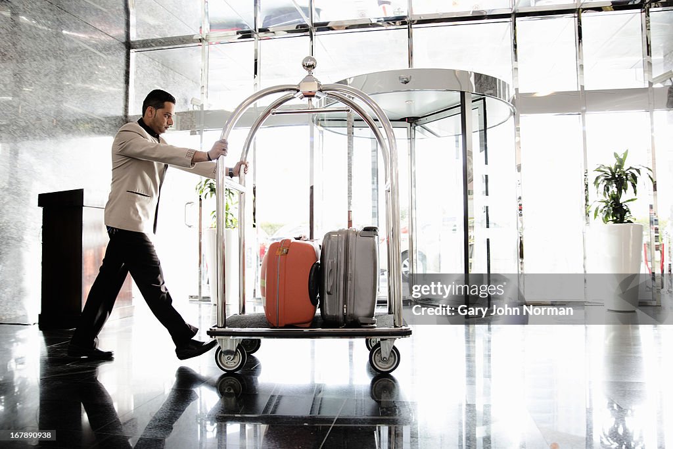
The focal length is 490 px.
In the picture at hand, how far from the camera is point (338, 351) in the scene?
2943 mm

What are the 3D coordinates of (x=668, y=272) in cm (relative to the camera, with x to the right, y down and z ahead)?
(386, 56, 573)

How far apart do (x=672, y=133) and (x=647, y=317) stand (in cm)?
259

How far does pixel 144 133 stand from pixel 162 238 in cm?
423

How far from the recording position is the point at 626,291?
5121mm

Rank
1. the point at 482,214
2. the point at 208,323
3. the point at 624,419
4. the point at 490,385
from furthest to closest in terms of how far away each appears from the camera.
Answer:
1. the point at 482,214
2. the point at 208,323
3. the point at 490,385
4. the point at 624,419

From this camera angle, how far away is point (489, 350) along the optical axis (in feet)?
9.60

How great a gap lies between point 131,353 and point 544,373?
2313 millimetres

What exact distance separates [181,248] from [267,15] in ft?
11.2

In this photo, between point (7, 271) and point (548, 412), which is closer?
point (548, 412)

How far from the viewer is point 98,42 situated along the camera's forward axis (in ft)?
20.2

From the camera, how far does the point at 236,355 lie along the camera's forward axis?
2.39 metres

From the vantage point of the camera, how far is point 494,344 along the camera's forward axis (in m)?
3.14

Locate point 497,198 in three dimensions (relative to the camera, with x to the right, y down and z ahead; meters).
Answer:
(1.81, -0.29, 5.55)

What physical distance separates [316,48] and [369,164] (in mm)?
2189

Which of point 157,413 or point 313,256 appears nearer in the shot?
point 157,413

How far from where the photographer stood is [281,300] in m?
2.25

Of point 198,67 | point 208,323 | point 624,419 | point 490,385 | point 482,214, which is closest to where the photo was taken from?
point 624,419

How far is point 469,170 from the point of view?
16.5 feet

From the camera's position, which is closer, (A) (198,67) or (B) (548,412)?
(B) (548,412)

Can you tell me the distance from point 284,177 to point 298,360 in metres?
4.20

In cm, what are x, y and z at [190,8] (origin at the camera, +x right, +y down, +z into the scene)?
(-198, -294, 671)

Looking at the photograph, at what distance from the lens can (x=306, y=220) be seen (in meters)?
6.55
